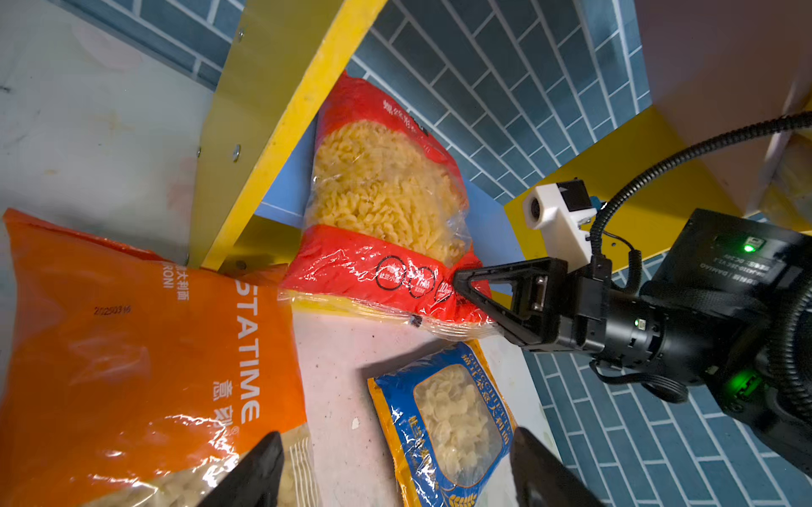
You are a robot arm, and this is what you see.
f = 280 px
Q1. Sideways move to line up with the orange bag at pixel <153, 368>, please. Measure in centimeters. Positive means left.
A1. 14

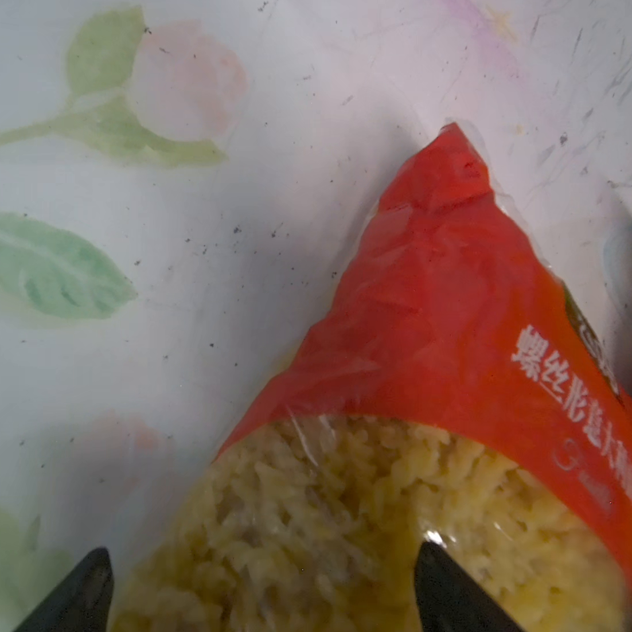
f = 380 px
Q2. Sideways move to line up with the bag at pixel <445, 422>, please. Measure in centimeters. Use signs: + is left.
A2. -4

